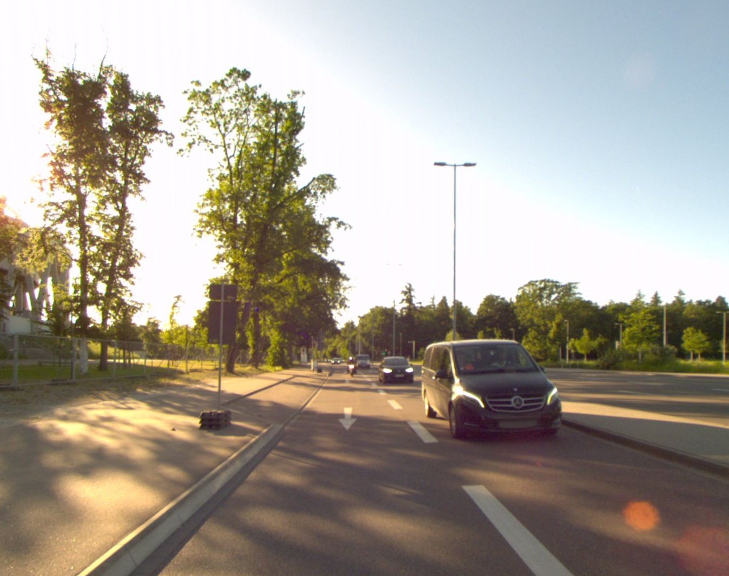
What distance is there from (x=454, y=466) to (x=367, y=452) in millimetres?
1806

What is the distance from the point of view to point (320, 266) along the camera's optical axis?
45.5m

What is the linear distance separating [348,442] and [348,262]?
39981 mm

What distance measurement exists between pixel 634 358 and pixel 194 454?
46.5 metres

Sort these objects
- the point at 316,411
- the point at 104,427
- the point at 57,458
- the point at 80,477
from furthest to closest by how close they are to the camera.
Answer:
the point at 316,411 > the point at 104,427 > the point at 57,458 > the point at 80,477

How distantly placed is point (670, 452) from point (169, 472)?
716 cm

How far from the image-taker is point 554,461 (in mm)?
7289

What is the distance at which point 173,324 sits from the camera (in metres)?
53.9

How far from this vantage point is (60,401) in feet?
47.8

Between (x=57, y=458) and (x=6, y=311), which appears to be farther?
(x=6, y=311)

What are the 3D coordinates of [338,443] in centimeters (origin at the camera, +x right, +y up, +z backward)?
(-51, -308, -938)

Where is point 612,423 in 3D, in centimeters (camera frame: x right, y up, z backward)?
(523, -285, -1011)

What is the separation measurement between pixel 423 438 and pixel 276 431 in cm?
324

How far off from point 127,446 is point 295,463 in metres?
3.01

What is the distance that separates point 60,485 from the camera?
557cm

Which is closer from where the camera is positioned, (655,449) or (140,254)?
(655,449)

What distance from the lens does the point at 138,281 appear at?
35066mm

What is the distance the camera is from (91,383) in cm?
2268

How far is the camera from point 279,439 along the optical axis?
33.1 ft

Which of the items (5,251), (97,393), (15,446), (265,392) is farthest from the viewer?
(5,251)

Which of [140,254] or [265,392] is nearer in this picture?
[265,392]

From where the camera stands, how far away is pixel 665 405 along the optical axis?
14.4 m

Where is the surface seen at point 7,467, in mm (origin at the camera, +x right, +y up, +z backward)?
(-4912, -2469, -6412)
